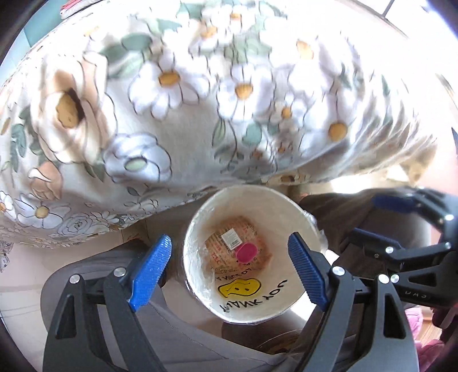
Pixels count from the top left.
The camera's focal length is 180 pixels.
<question>How wide is the pink cap at pixel [246, 253] where the fingers would close on it (centimetres)?</question>
<answer>About 6.8 cm.</answer>
<question>How do the floral daisy cloth at pixel [200, 100] and the tan printed wrapper at pixel [229, 243] compare, which is closer to the camera?</question>
<answer>The floral daisy cloth.</answer>
